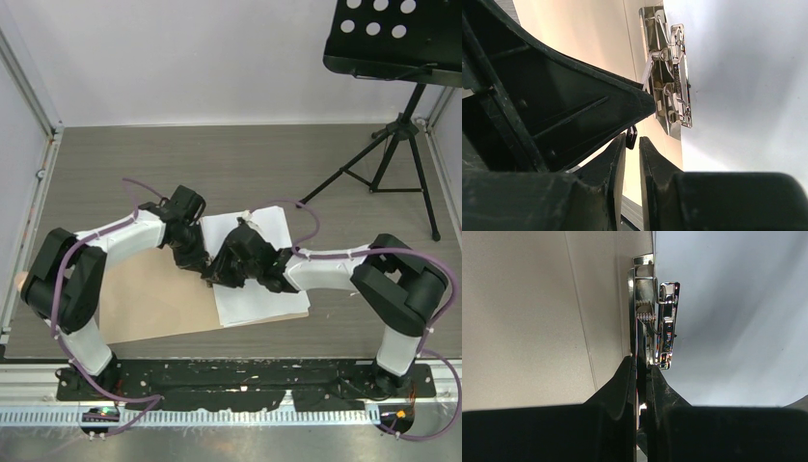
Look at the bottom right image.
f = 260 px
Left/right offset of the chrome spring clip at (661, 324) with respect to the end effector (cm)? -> right 1.1 centimeters
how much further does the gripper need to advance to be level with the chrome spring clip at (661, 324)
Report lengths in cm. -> 1.9 centimeters
